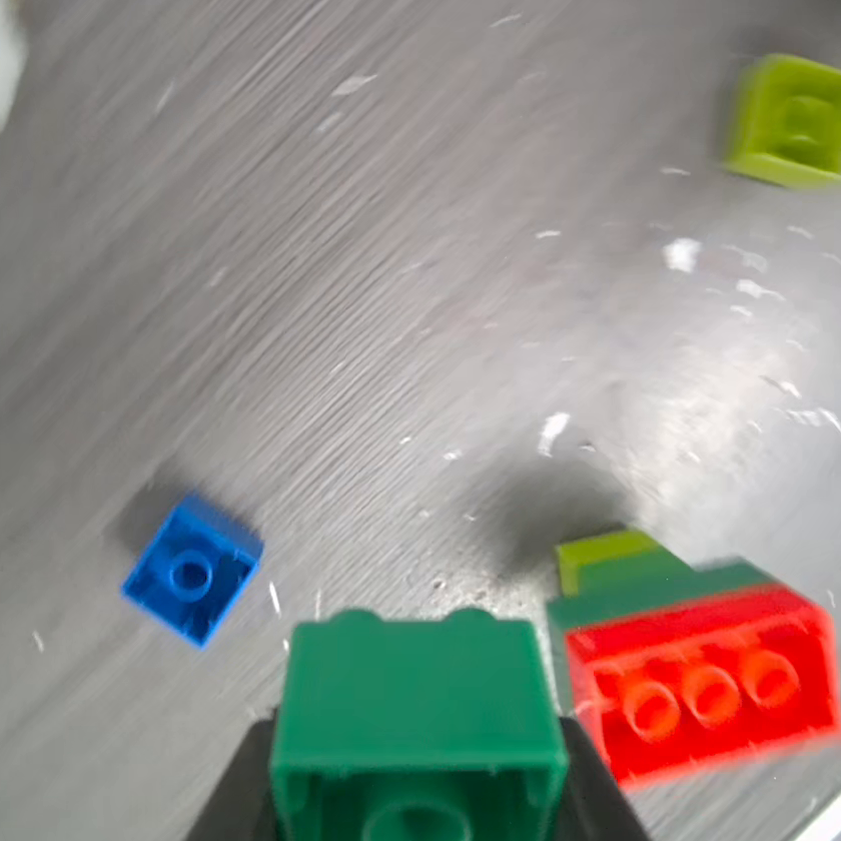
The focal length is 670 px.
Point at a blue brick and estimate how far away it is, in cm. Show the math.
Position in the image: (195, 568)
Opposite edges: (152, 541), (237, 597)
Size in the image = sqrt((237 - 152)**2 + (597 - 541)**2) = 102 px
Real size ~ 3.2 cm
Distance = focal length * real size / size in the image = 670 * 3.2 / 102 = 21.0 cm
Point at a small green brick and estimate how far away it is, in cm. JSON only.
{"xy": [802, 100], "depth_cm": 22.0}
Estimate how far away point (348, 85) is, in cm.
22.5
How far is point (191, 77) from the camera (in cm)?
22.0
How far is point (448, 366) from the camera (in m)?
0.234
